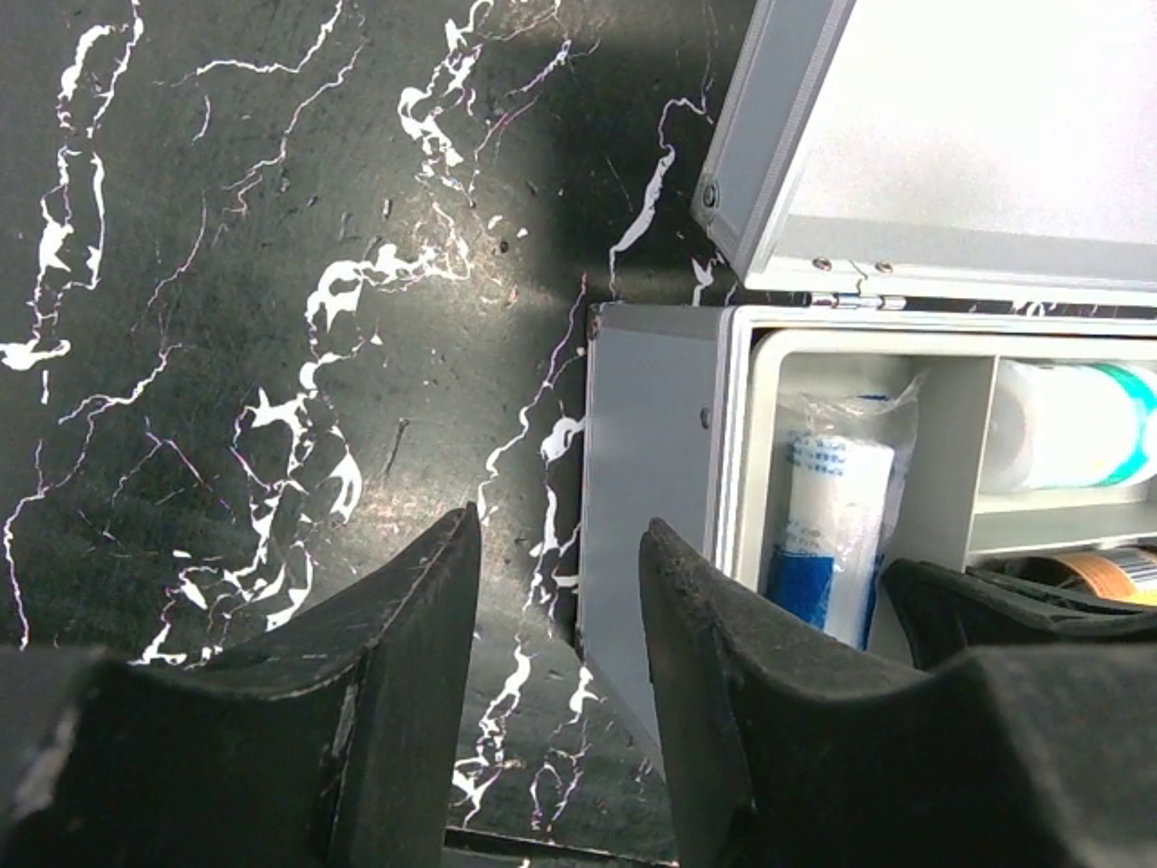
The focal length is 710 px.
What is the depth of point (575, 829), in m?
0.342
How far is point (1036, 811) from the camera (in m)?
0.030
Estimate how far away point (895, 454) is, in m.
0.237
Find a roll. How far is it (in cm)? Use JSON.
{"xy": [1071, 425], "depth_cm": 22.1}
